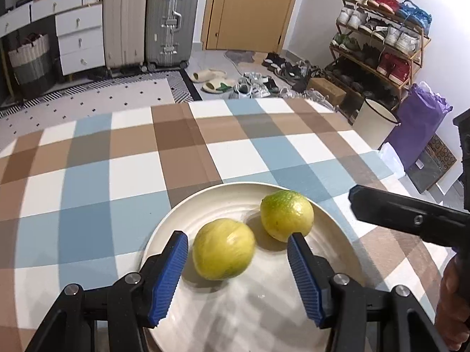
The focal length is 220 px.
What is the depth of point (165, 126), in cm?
35.6
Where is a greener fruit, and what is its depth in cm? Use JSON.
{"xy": [286, 215], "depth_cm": 21.4}
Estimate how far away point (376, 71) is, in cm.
129.5
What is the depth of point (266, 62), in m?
2.233
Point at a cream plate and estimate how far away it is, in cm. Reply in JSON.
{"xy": [208, 347], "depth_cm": 15.4}
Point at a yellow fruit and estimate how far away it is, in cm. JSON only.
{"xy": [223, 249], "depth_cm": 16.9}
